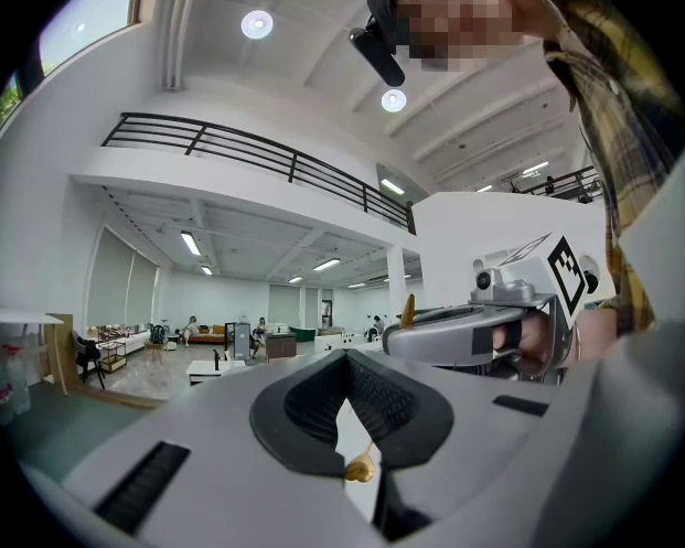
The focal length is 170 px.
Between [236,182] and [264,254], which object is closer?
[236,182]

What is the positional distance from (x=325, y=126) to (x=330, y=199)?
2.301 metres

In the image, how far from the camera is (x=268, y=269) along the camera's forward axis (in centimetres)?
526.7

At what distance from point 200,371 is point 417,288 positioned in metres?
6.125

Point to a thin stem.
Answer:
(368,450)

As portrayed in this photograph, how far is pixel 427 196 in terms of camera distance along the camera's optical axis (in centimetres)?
552.8

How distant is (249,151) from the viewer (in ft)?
6.682

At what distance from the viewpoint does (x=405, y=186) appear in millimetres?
5675

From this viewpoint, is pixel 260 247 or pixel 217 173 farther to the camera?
pixel 260 247

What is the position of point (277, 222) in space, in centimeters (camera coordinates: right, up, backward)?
(-114.0, 90.7, -274.1)

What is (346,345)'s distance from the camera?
4.524m

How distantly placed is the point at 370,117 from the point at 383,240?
13.773 ft

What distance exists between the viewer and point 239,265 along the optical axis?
15.733 ft

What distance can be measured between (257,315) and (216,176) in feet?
17.767

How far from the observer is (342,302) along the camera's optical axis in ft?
23.411

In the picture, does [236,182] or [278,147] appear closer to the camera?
[236,182]

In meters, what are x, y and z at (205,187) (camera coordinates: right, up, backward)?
(-1.591, 0.994, -1.485)

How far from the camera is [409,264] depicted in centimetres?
527.6
